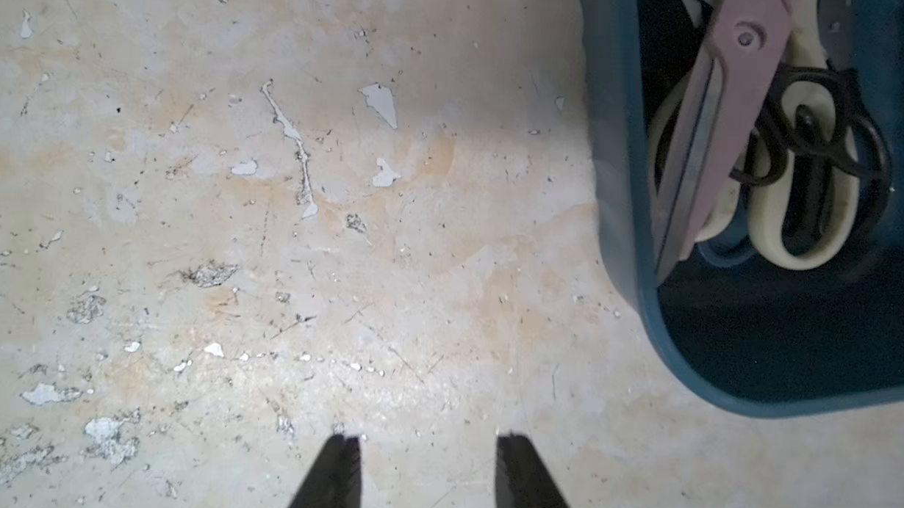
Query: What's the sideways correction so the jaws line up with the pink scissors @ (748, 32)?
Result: Right by 12 centimeters.
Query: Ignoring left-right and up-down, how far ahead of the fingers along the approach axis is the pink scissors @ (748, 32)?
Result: 12 centimeters.
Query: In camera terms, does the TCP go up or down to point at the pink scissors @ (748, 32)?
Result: Up.
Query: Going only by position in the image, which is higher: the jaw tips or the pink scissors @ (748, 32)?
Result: The pink scissors @ (748, 32).
